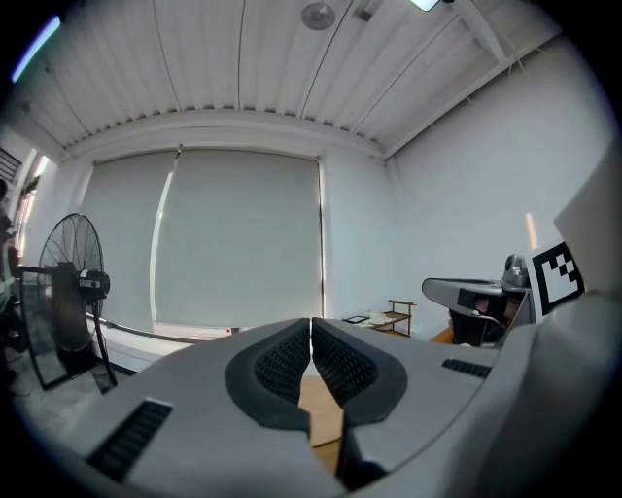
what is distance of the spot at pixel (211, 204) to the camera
1.4 metres
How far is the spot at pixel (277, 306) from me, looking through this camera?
1.5 metres
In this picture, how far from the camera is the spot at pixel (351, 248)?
1.6 metres
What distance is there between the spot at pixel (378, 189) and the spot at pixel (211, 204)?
2.2 metres
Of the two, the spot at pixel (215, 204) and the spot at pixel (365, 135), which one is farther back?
the spot at pixel (365, 135)
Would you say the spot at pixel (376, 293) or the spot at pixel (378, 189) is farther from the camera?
the spot at pixel (378, 189)
